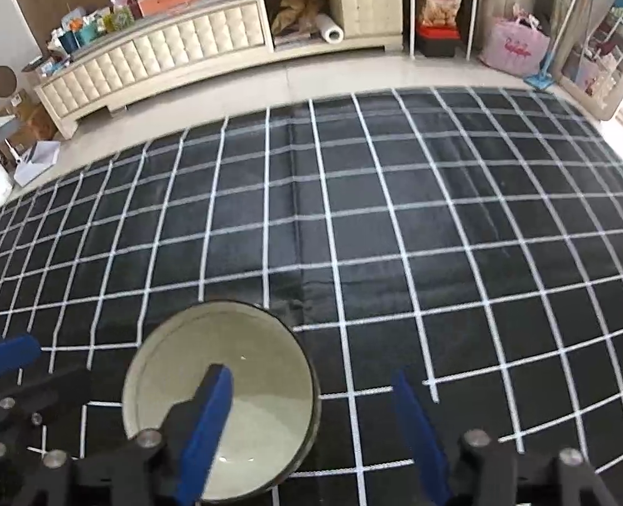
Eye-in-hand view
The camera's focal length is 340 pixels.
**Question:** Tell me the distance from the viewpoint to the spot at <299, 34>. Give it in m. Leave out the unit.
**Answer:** 1.331

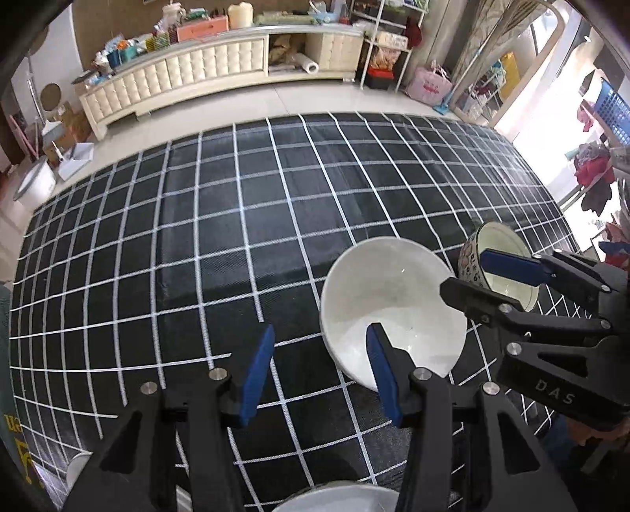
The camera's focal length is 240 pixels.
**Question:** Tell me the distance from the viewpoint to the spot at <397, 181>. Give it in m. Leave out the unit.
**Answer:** 0.286

